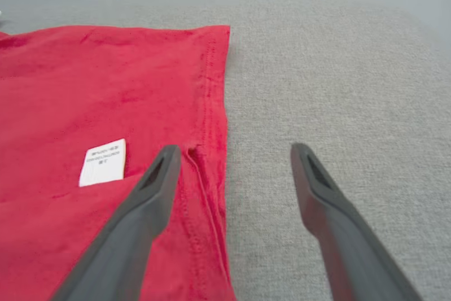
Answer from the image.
Prompt: Which vertical rule-of-thirds line is the small white tag located at column 103, row 168 farther from: right or left?
Response: right

Prompt: Where should a robot be, left or right of the small white tag located at column 103, row 168, to push it away from the side edge of the picture it's nearest?
Response: left

